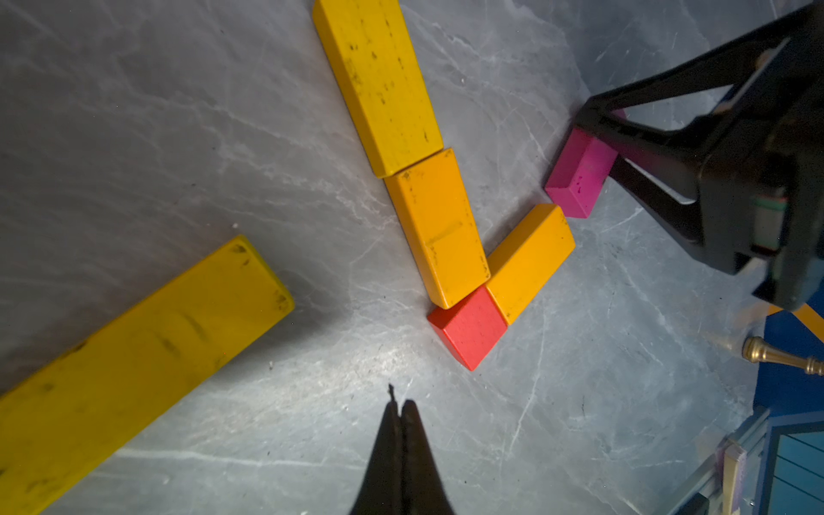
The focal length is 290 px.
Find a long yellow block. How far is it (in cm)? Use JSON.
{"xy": [378, 80], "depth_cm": 10.6}
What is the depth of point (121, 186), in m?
0.089
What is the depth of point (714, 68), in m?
0.128
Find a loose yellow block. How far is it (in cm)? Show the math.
Location: (134, 357)
Edge pixels: (90, 335), (156, 418)
Span in the image = √((156 − 90)² + (418 − 335)²) = 106 px
Actual span ≈ 2.9 cm
Depth = focal length × actual span ÷ span in the image = 290 × 2.9 ÷ 106 = 7.9 cm
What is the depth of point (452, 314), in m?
0.136
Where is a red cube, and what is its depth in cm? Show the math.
Location: (468, 327)
Edge pixels: (445, 345), (500, 312)
Span in the image = √((500 − 445)² + (345 − 312)²) = 64 px
Actual span ≈ 3.3 cm
Depth = focal length × actual span ÷ span in the image = 290 × 3.3 ÷ 64 = 15.0 cm
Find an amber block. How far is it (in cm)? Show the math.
Location: (439, 228)
Edge pixels: (418, 163), (467, 293)
Span in the image = √((467 − 418)² + (293 − 163)²) = 139 px
Actual span ≈ 6.0 cm
Depth = focal length × actual span ÷ span in the image = 290 × 6.0 ÷ 139 = 12.5 cm
